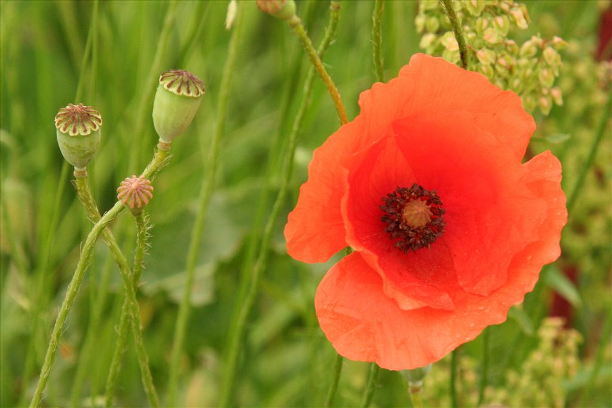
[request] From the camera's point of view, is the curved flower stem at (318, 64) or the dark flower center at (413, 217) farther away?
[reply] the dark flower center
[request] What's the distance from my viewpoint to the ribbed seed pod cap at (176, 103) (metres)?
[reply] 0.263 metres
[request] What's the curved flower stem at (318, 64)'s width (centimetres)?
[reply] 0.2 centimetres
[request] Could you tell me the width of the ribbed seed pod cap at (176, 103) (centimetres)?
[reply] 1.0 centimetres
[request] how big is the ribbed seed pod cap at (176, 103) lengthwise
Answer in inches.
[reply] 0.6 inches
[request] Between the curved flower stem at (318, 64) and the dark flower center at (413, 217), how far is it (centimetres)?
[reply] 6.3 centimetres
